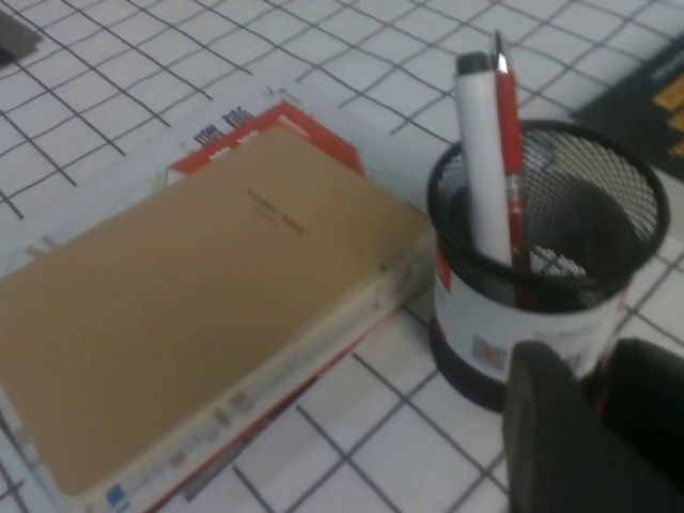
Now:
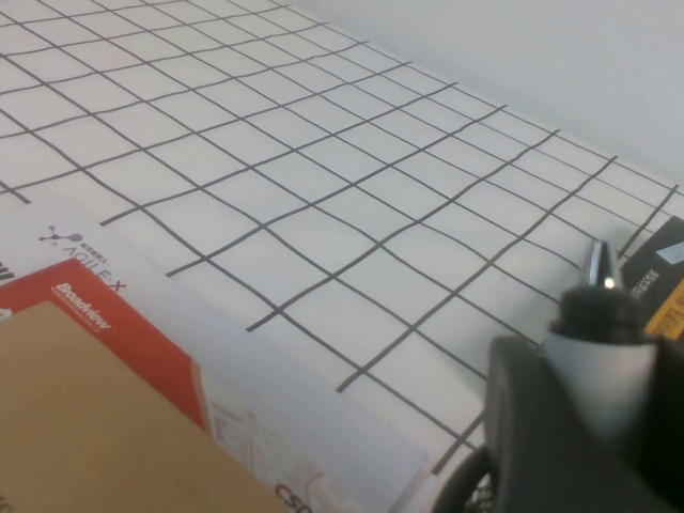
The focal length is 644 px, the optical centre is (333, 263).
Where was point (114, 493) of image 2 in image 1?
[323, 202]
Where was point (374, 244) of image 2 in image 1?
hidden
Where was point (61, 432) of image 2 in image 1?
[294, 180]
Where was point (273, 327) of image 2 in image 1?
[405, 130]
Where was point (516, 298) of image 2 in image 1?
[583, 91]
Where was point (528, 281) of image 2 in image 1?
[596, 78]
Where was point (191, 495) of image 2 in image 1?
[358, 201]
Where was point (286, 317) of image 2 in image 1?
[414, 123]
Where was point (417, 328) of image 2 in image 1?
hidden
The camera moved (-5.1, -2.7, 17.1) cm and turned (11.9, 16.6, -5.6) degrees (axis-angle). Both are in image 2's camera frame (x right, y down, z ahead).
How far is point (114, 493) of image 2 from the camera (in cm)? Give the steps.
Match in image 1: (323, 202)
Lens distortion: small
With the camera's turn undone = (323, 202) rotated by (-11.9, -16.6, 5.6) degrees = (129, 327)
Shift in y = 327 - 493 = -166 px
Pixels from centre = 327 - 263 = 64 px
Depth = (focal length * move down - pixels from centre * move ahead) / shift = (644 * (-2.7) - 64 * 17.1) / (-166) = (-1738.8 - 1094.4) / (-166) = -2833.2 / (-166) = 17.1 cm
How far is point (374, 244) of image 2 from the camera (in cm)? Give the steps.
Match in image 1: hidden, so can't triangulate
Depth by eye ≈ 33.9 cm
